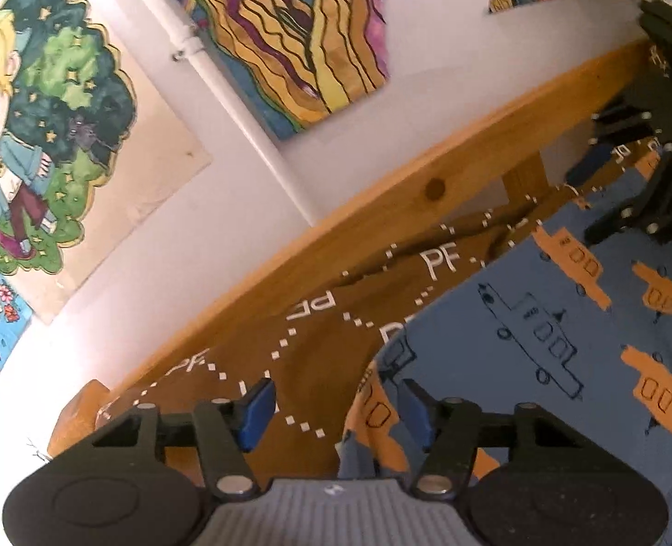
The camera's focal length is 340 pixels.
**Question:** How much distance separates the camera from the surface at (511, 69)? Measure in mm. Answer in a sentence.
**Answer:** In this image, the depth of the surface at (511, 69) is roughly 310 mm.

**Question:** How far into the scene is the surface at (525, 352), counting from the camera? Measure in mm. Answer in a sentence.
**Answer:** The camera is separated from the surface at (525, 352) by 188 mm.

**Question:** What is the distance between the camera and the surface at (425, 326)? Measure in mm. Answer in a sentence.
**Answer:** The surface at (425, 326) lies at roughly 200 mm from the camera.

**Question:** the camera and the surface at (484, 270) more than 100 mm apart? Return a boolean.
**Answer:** true

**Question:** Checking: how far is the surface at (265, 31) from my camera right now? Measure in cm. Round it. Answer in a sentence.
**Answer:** The surface at (265, 31) has a depth from the camera of 24 cm.

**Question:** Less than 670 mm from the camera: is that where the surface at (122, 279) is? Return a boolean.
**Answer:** true

